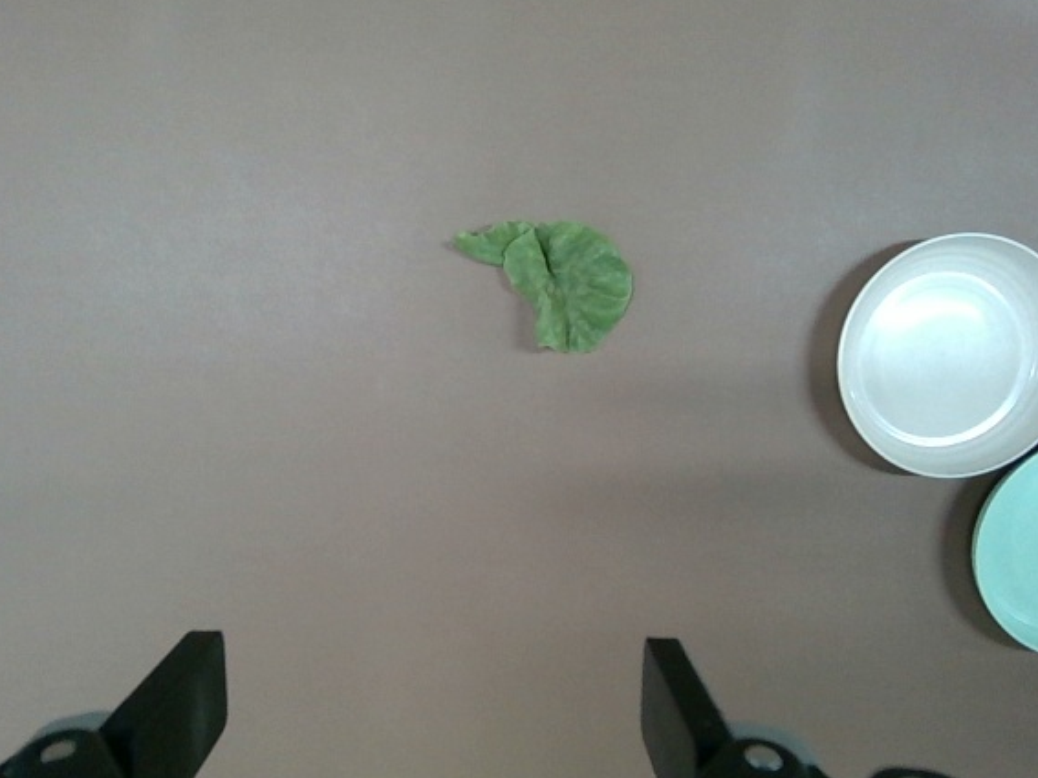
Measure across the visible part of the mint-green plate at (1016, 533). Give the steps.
Physical size ≈ 15.1 cm
Edge pixels: (1016, 467), (1016, 639)
Size in the image = 639 − 467 = 172 px
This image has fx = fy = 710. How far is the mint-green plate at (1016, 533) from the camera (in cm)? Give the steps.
Depth = focal length × physical size / size in the image = 710 × 15.1 / 172 = 62.3 cm
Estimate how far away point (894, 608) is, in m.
0.619
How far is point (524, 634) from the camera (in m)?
0.622
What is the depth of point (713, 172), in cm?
57.4
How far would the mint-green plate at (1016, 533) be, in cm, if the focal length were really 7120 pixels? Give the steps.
Depth = focal length × physical size / size in the image = 7120 × 15.1 / 172 = 625.1 cm
